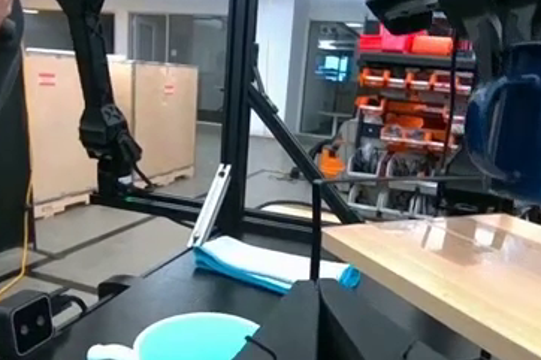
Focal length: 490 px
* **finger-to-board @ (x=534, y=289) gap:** 0.212 meters
